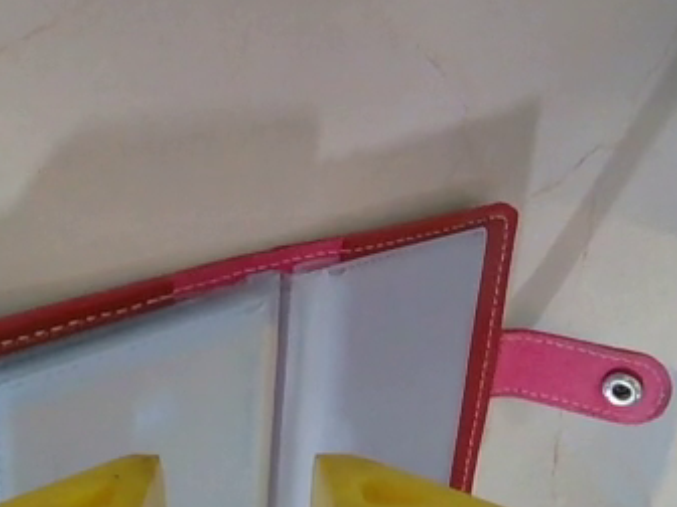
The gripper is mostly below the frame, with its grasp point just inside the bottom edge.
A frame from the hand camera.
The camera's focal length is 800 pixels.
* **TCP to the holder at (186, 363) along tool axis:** 1.5 inches.
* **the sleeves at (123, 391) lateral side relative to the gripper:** Left.
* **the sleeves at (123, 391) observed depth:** 5.0 inches.
